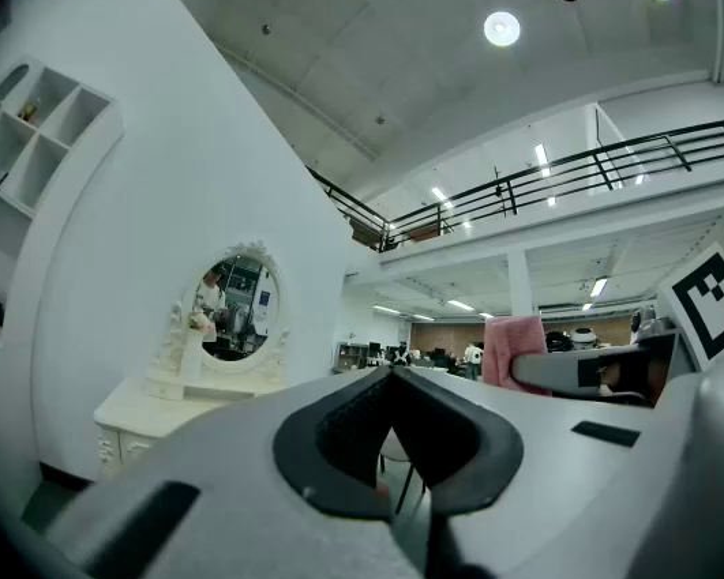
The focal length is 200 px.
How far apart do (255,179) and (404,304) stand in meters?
5.178

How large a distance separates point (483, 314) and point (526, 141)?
4610mm

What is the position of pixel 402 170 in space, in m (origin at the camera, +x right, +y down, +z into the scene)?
(0.853, -2.584, 3.944)

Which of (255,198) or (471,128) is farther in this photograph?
(471,128)

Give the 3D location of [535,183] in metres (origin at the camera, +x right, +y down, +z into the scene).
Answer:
(2.435, -1.468, 2.052)

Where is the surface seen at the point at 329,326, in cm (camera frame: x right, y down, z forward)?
(-22.2, 25.0, 139.5)

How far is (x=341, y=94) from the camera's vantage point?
10.451 feet

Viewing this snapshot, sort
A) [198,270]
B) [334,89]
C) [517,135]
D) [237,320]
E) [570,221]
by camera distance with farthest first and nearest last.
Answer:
[334,89]
[517,135]
[570,221]
[237,320]
[198,270]

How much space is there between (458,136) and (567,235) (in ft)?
8.791

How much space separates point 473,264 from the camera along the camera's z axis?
2685mm

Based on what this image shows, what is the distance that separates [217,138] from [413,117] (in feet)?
13.750

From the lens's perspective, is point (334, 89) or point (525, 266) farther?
point (334, 89)

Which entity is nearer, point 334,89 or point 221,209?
point 221,209

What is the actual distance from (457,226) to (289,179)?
9.110 ft

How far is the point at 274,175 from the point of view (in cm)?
115.9

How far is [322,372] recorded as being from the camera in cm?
131.6

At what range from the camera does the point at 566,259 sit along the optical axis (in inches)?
79.89

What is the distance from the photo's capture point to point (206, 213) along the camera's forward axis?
90.9 centimetres

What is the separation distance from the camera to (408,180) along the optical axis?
169.98 inches

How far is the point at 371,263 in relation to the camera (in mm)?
3992

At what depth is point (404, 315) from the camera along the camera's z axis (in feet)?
18.938

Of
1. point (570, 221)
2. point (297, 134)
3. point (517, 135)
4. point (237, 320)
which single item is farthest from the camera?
point (297, 134)

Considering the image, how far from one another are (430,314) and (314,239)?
213.48 inches
